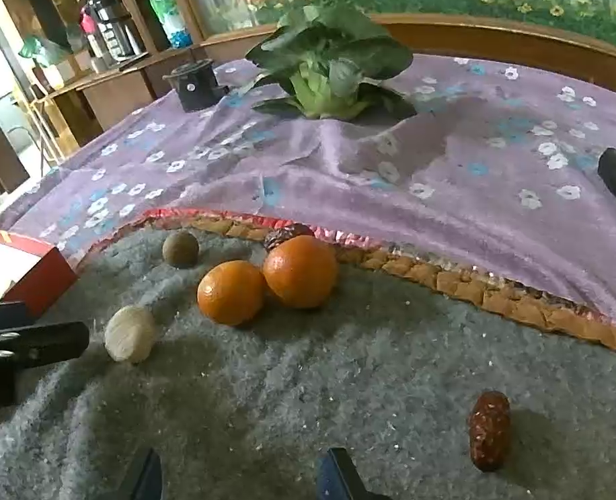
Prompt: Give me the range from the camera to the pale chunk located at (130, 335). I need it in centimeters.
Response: 18.4 cm

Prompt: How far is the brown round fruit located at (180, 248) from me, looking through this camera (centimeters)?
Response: 23.0 cm

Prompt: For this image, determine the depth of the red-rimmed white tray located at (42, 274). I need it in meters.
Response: 0.237 m

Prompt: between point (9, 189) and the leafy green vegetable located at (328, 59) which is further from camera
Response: point (9, 189)

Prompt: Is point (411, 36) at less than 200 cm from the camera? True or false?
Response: true

